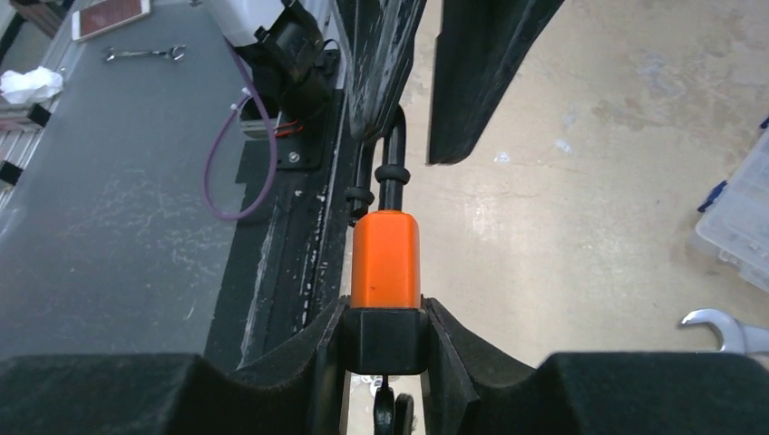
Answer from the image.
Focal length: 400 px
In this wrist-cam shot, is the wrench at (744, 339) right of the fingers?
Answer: Yes
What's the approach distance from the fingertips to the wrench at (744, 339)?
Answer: 0.096m
